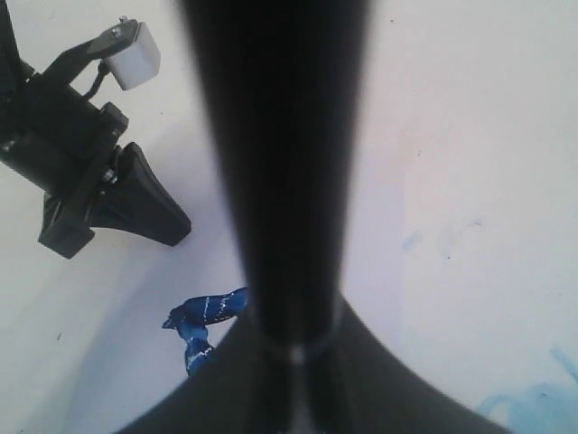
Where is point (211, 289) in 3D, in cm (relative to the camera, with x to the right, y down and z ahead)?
(-5.6, 6.7, 32.8)

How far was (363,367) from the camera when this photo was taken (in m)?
0.079

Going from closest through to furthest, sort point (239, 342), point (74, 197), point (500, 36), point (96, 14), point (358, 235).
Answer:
point (239, 342) < point (74, 197) < point (358, 235) < point (500, 36) < point (96, 14)

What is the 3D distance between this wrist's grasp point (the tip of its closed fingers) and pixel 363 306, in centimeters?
19.3

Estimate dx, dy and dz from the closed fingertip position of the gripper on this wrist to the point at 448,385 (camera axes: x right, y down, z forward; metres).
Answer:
(0.094, 0.079, 0.149)

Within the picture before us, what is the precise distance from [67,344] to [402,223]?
0.850 feet

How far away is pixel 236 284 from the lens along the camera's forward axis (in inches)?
12.87

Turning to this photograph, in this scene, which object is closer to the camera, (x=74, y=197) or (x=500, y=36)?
(x=74, y=197)

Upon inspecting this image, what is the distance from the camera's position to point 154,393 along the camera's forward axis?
0.295 meters

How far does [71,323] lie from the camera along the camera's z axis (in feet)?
1.092

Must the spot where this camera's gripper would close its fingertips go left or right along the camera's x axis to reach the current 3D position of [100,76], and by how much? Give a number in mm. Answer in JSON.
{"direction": "left", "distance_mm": 112}

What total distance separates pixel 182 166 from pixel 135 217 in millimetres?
96

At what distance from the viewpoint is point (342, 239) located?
0.331m

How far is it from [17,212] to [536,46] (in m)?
0.485

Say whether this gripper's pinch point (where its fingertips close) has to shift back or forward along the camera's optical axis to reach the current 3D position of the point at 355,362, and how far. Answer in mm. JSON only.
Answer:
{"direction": "back", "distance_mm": 39}

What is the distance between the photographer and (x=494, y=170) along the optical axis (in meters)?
0.342

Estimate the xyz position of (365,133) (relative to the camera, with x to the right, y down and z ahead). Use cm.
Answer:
(6.6, -5.5, 38.2)

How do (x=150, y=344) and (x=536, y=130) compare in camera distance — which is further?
(x=536, y=130)

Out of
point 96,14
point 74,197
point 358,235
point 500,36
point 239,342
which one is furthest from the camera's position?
point 96,14

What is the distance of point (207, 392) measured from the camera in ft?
0.235

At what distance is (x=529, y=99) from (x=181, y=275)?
0.316 metres

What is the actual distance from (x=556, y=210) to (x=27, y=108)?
0.348 metres

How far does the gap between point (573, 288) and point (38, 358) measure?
0.368 meters

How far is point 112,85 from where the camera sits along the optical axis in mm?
470

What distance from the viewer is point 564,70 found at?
381 mm

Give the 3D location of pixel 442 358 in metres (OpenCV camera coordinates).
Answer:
(0.096, 0.099, 0.278)

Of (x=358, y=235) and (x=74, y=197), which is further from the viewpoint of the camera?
(x=358, y=235)
